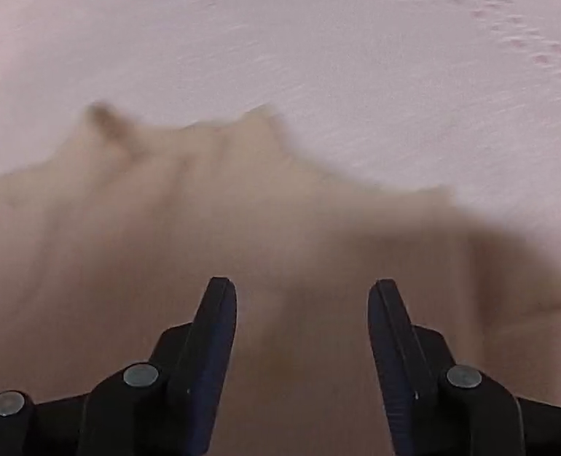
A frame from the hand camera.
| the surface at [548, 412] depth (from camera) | 7.2 cm |
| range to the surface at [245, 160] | 24.2 cm |
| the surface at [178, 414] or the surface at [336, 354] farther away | the surface at [336, 354] |
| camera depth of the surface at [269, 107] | 27.3 cm |
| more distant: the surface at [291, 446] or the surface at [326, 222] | the surface at [326, 222] |
